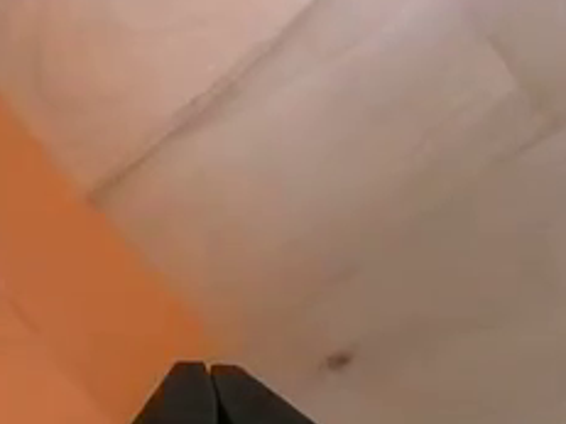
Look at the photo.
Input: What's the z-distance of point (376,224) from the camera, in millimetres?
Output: 160 mm
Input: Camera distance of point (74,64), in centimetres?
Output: 16.5 cm
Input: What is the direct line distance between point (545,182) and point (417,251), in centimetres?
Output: 2.5 cm
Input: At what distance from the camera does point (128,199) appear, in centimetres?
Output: 16.6 cm
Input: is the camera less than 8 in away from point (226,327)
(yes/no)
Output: Yes
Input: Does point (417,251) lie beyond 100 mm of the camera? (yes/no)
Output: Yes
